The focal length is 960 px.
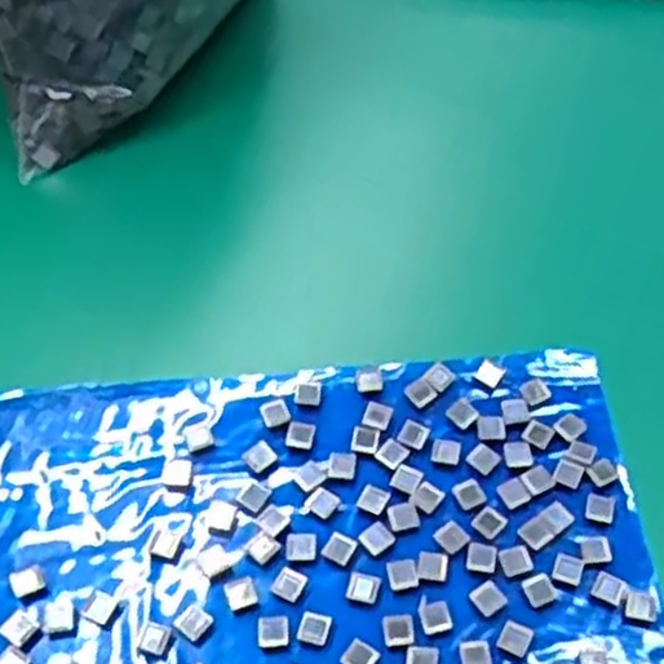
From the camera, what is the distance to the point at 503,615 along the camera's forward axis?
193 mm

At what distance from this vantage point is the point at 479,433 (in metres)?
0.22

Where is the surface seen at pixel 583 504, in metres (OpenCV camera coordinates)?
(0.056, 0.039, 0.208)

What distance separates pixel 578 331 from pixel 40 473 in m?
0.49

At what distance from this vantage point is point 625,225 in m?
0.58

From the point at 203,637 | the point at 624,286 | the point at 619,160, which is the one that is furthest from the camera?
the point at 624,286

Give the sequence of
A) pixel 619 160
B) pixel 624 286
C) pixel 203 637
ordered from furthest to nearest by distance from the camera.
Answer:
pixel 624 286, pixel 619 160, pixel 203 637

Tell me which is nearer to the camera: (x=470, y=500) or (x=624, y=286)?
(x=470, y=500)

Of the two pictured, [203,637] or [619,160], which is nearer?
[203,637]

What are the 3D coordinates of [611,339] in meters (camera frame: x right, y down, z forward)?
(0.190, 0.005, 0.642)

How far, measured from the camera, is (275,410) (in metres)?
0.23

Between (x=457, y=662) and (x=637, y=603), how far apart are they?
4.1 centimetres

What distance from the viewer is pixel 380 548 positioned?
0.671 feet

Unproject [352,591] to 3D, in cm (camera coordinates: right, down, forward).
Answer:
(0.4, 5.5, 19.9)

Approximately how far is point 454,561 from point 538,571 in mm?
18

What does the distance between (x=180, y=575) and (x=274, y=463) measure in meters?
0.03

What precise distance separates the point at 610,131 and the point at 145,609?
0.41 m

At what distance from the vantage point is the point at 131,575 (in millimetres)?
205

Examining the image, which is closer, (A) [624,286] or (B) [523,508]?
(B) [523,508]

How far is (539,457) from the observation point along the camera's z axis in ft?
0.71

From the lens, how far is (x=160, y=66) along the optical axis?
28.3 centimetres

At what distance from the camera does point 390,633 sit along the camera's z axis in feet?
0.63

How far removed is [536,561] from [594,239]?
0.43 meters
